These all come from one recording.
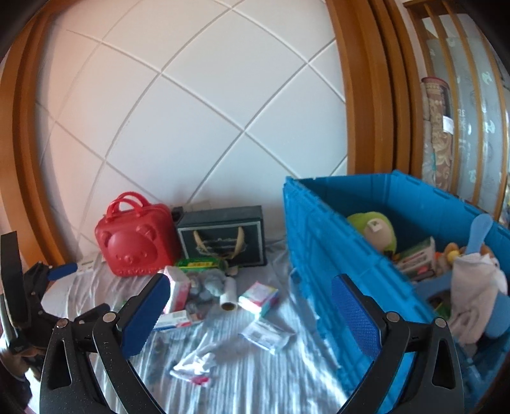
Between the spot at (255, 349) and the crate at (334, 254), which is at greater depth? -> the spot at (255, 349)
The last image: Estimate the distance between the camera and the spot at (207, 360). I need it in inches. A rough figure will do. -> 12 inches
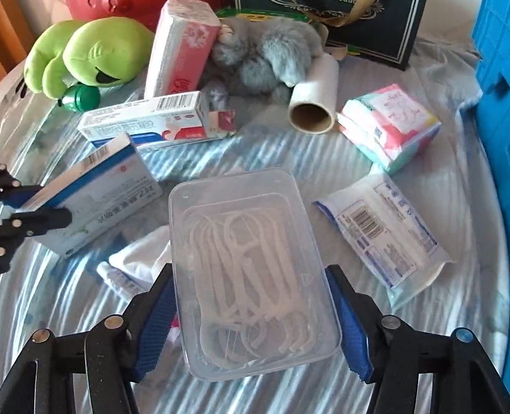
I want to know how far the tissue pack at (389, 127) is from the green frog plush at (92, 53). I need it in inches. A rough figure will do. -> 12 inches
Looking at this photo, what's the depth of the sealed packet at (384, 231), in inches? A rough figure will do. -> 7 inches
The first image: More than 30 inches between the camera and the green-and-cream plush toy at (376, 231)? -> no
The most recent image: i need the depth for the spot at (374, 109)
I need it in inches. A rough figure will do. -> 8 inches
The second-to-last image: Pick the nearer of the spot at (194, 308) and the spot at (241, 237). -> the spot at (194, 308)
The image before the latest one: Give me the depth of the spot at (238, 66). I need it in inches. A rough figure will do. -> 23 inches
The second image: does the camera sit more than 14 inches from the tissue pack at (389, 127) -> no
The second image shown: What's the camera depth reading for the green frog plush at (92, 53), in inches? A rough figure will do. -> 9 inches
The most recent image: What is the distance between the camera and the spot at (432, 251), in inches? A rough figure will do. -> 7 inches
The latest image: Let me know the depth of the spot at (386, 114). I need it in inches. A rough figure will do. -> 8 inches
